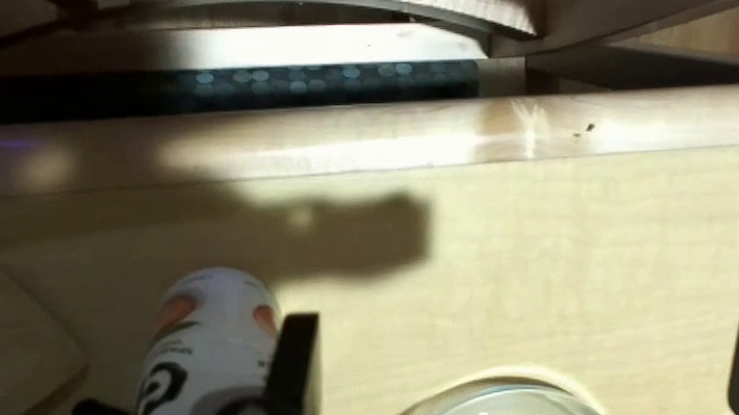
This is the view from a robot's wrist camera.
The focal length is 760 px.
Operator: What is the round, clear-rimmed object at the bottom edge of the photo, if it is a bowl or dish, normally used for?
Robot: Holding food or drink
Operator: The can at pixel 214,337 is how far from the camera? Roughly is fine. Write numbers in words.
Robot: twenty-seven centimetres
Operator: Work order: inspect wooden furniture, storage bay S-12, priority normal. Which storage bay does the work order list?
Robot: The work order lists storage bay S-12.
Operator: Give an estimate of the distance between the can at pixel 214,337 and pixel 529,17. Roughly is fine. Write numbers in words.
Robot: thirty-eight centimetres
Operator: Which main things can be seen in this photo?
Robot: A white can, a round clear-rimmed object, a pale wooden table, part of a chair, dark gripper parts
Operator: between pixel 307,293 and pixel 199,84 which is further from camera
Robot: pixel 199,84
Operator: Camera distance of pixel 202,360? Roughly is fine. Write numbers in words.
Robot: twenty-six centimetres
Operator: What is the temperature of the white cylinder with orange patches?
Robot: The photo can't show its temperature, so I can't tell.
